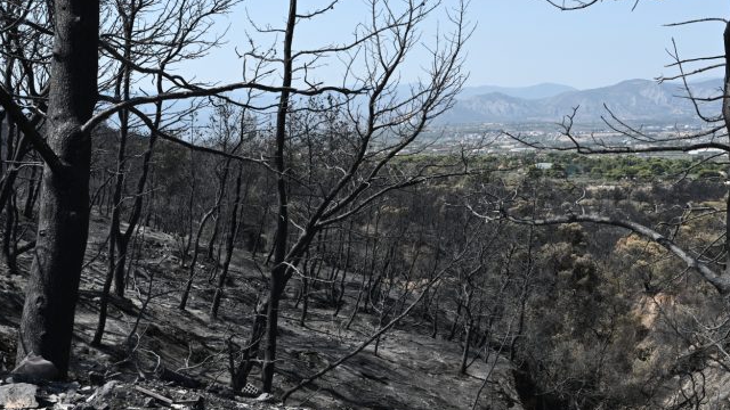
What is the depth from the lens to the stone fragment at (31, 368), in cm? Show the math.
Opposite edges: (13, 369), (57, 375)
Real span across the line of sight ≈ 32.0 cm
Apparent span = √((57 − 13)² + (375 − 369)²) = 44 px
Focal length ≈ 830 px
Depth = focal length × real span ÷ apparent span = 830 × 32.0 ÷ 44 = 603.6 cm
